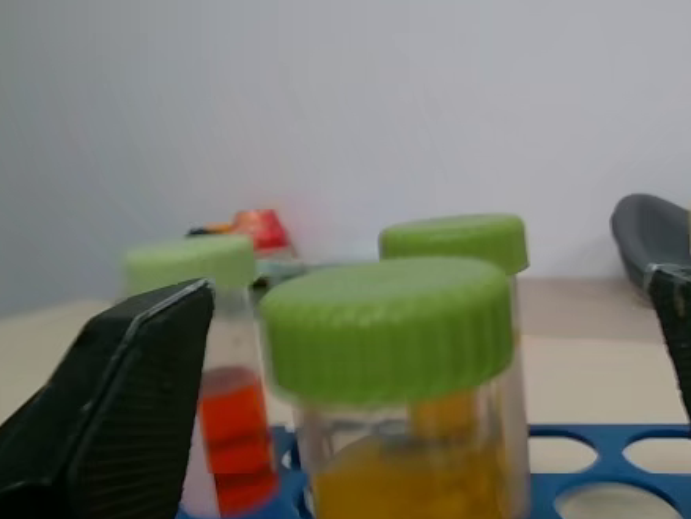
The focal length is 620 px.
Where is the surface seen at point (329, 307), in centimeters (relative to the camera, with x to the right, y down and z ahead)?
(-0.2, 0.6, 7.6)

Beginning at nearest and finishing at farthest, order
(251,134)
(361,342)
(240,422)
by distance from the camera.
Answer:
1. (361,342)
2. (240,422)
3. (251,134)

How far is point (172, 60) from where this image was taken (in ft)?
2.722

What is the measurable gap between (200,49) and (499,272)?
798 millimetres

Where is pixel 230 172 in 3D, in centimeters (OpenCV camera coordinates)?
(-15.0, -11.5, 82.4)

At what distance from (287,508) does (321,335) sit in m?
0.103

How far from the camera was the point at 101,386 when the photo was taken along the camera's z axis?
0.211 ft

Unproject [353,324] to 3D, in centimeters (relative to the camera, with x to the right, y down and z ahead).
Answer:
(0.1, 0.8, 7.4)

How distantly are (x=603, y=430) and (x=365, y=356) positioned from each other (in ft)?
0.463

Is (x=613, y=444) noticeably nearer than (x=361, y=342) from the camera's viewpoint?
No

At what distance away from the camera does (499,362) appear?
8.2 centimetres

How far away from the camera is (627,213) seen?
0.502 meters

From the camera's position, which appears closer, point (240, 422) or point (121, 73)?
point (240, 422)

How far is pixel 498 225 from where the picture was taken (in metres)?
0.137

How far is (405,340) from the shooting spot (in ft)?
0.242

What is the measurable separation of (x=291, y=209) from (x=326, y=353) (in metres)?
0.721

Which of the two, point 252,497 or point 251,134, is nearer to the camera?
point 252,497

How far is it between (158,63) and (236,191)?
20.5cm

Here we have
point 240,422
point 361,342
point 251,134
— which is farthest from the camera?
point 251,134

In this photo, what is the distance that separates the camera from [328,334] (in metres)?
0.075

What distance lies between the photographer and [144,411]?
0.233 feet

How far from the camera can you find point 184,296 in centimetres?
8.8

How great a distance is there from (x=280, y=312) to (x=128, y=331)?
0.062 ft
